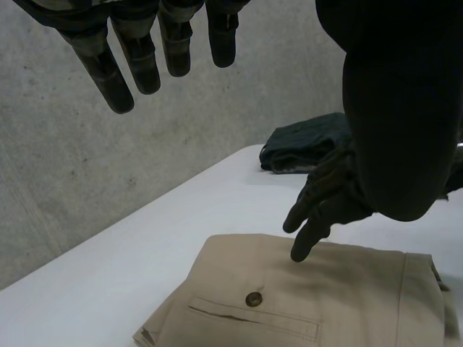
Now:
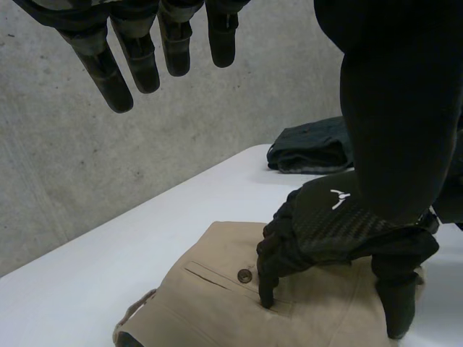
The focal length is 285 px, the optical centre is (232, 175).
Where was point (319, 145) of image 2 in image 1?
[311, 144]
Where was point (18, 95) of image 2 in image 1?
[2, 107]
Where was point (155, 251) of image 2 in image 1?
[150, 261]
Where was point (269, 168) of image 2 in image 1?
[262, 169]
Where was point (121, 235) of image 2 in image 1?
[116, 244]
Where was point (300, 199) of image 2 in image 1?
moved
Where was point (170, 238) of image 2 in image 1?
[165, 245]
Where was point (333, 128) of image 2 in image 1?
[324, 126]
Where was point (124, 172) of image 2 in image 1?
[116, 180]
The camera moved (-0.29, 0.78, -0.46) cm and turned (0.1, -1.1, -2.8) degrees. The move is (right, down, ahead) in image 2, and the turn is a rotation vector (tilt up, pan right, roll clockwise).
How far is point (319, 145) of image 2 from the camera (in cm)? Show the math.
Match in image 1: (311, 144)
Lens distortion: small
Corrected for the turn = (311, 144) rotated by (-0.1, 1.1, 2.8) degrees = (318, 148)
Shift in y = 148 − 145 = 3 px, too small to triangulate
Depth ≈ 57.9 cm
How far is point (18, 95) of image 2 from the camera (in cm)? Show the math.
Match in image 1: (2, 107)
Lens distortion: small
Corrected for the turn = (2, 107) rotated by (-0.1, 1.1, 2.8) degrees = (14, 98)
Shift in x = 14 − 18 = -4 px, too small to triangulate
Depth ≈ 55.2 cm
